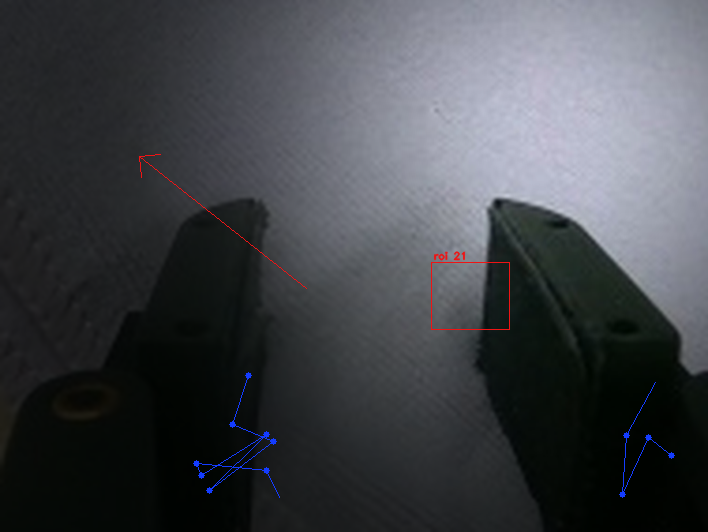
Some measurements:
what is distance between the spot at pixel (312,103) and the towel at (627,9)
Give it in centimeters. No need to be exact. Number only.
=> 8
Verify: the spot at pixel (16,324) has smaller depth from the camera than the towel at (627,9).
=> Yes
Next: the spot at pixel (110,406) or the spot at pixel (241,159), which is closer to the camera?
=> spot at pixel (110,406)
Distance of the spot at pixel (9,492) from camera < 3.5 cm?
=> No
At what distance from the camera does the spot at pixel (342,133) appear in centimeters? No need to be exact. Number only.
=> 12
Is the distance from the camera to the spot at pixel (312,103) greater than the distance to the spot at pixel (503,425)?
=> Yes
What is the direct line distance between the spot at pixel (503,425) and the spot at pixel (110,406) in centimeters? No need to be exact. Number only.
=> 5
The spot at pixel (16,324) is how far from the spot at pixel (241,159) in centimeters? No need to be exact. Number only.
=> 4
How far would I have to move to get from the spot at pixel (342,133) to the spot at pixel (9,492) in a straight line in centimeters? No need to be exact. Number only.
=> 8
